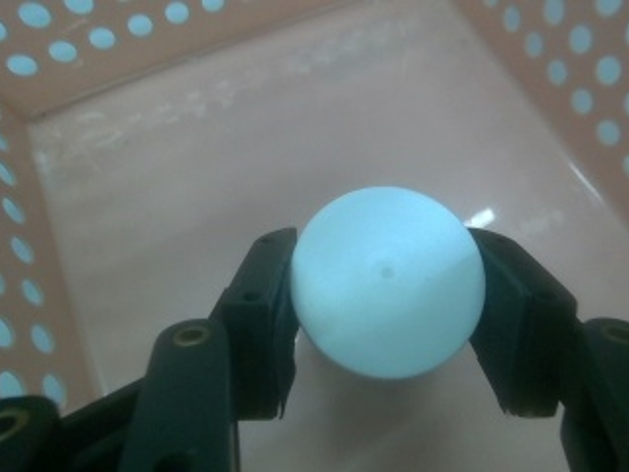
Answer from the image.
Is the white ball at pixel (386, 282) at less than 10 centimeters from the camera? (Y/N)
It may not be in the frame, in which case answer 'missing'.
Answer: Y
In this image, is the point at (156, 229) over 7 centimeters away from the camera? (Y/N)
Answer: Y
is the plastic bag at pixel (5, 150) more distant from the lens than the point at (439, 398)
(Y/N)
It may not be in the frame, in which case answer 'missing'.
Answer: missing
